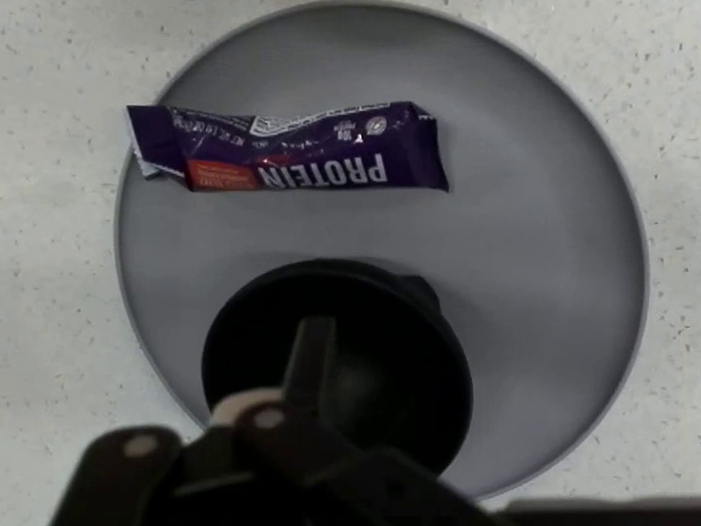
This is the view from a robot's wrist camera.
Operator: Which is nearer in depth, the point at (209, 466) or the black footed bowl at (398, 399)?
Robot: the point at (209, 466)
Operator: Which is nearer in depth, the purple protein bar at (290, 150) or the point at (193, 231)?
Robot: the purple protein bar at (290, 150)
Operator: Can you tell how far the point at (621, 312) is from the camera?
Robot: 33.9 centimetres
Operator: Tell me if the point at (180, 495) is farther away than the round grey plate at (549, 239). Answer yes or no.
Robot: no
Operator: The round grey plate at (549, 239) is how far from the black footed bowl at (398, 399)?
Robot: 10.3 centimetres
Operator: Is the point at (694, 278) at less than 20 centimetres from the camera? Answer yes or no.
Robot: no
